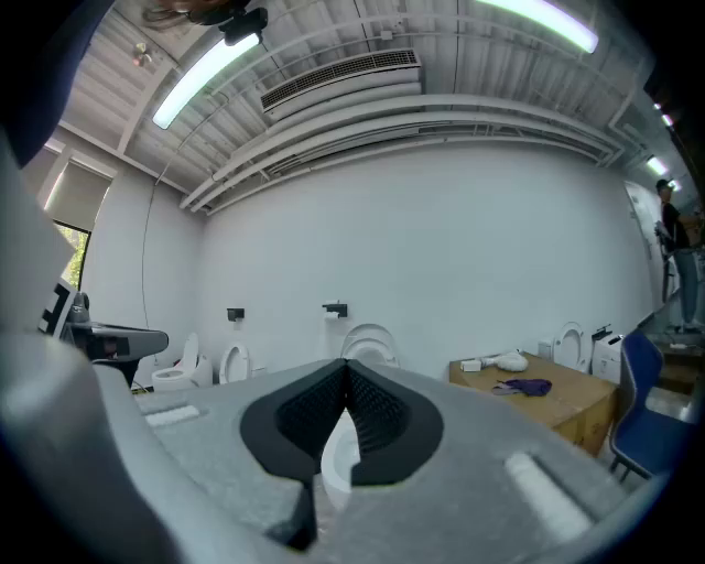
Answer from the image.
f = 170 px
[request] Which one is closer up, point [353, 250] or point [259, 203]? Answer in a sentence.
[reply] Pretty sure it's point [353, 250].
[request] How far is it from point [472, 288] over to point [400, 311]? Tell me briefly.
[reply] Estimated: 54.6 cm.
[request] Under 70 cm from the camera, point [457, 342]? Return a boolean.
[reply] False
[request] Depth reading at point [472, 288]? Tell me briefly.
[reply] Roughly 103.3 cm from the viewpoint.
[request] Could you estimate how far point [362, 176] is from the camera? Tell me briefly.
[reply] Depth: 141.1 cm.
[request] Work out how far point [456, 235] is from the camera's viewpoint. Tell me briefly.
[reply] About 111.5 cm.
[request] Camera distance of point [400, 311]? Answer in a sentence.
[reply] I'd say 115.1 cm.
